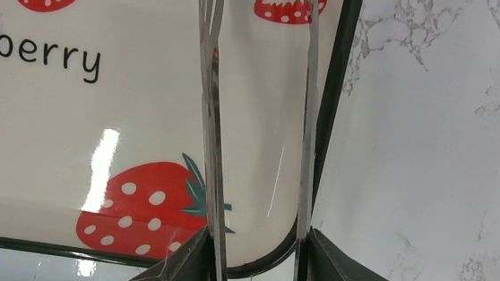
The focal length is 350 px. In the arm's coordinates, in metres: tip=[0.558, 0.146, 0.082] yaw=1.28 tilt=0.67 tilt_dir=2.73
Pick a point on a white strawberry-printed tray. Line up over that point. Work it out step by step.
White strawberry-printed tray: pixel (90, 136)
Going straight down, the gripper lands at: (248, 203)
Error right in the image ~ -0.087 m
Error up in the image ~ 0.040 m
Image right, in the arm's axes = (cos(yaw), sin(yaw)) = (cos(1.28), sin(1.28)) = (0.287, 0.958)
Image up, in the arm's axes = (-sin(yaw), cos(yaw)) = (-0.958, 0.287)
Move = error right * image right + error up * image up = -0.087 * (0.287, 0.958) + 0.040 * (-0.958, 0.287) = (-0.063, -0.072) m
Goal = tip + move = (0.558, 0.146) + (-0.063, -0.072) = (0.495, 0.074) m
Length of the move = sqrt((-0.063)**2 + (-0.072)**2) = 0.096 m
Lined up to begin with (within 0.02 m)? 0.096 >= 0.02, so no
